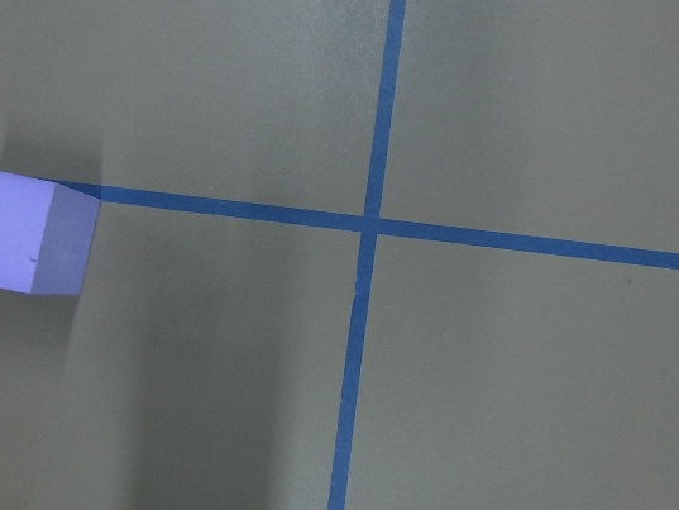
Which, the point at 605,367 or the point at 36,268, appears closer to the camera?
the point at 36,268

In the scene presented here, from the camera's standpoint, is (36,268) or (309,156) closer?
(36,268)

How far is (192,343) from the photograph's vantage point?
360 millimetres

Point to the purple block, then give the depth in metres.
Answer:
(12,232), 0.304 metres

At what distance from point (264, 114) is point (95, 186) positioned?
0.117 m

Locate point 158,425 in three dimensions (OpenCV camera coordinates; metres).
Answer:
(-0.110, 0.104, 0.356)

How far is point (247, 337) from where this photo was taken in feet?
1.184

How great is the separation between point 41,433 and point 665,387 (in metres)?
0.383

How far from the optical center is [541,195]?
14.53 inches

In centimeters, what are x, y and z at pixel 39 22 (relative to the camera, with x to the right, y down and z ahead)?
(-19.5, -15.2, 37.6)

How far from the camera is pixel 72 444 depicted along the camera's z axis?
0.355m

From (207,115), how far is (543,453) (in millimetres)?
296

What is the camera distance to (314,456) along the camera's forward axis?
1.167ft

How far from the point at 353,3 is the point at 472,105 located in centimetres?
10.2

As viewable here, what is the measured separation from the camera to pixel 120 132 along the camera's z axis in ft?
1.215

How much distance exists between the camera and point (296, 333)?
36.1 cm

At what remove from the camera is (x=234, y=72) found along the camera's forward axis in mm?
374

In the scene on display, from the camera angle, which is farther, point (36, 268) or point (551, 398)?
point (551, 398)
